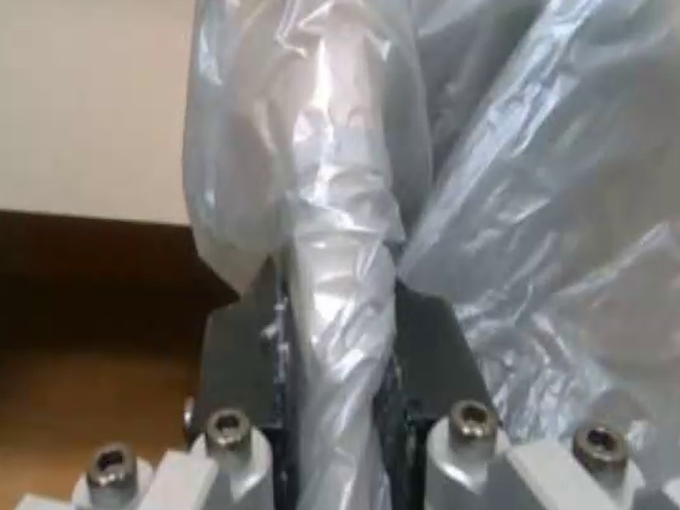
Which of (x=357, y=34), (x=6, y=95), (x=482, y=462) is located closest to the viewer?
(x=482, y=462)

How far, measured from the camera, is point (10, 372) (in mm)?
537

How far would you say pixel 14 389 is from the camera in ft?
1.722

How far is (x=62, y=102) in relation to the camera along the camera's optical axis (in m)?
0.317

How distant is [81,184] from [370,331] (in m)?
0.274

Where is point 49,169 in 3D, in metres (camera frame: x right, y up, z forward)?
(-0.163, 0.036, 0.327)

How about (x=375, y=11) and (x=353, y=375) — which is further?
(x=375, y=11)

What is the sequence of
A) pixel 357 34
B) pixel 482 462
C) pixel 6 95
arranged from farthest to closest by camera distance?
pixel 6 95 > pixel 357 34 > pixel 482 462

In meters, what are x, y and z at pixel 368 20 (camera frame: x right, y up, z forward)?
(0.006, 0.037, 0.132)

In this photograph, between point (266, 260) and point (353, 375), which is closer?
point (353, 375)

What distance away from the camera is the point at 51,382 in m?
0.543

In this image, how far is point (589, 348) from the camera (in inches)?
6.73

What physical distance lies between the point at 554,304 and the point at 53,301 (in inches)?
22.58

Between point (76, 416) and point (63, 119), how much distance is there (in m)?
0.274

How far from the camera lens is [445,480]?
9.5 centimetres

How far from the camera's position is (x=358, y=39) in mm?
130

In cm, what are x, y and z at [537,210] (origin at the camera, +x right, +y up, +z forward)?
(5.0, 0.9, 16.5)

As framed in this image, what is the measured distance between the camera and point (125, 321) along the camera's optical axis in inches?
24.54

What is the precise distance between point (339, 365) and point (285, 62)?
2.03 inches

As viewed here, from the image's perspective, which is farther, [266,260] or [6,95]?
[6,95]

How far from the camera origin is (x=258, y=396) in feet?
0.341

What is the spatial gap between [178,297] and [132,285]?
5.2cm

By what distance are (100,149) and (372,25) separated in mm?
245
